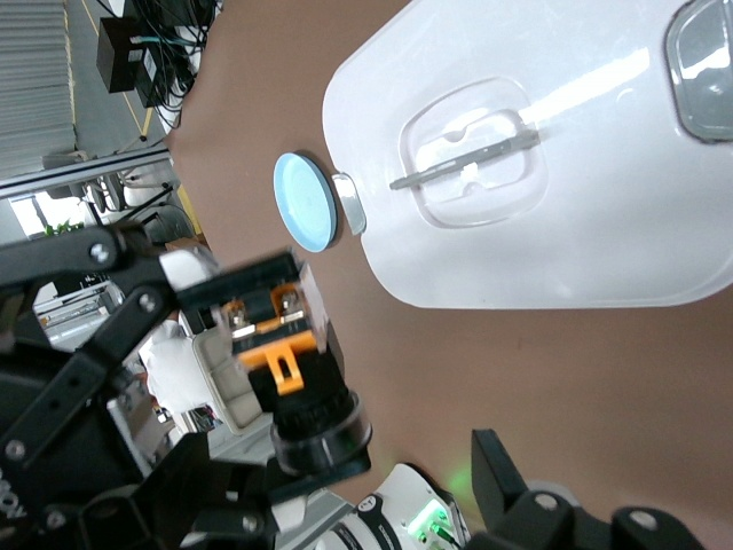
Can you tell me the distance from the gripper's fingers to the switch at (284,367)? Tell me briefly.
The switch at (284,367) is located 4.6 centimeters from the end effector's fingertips.
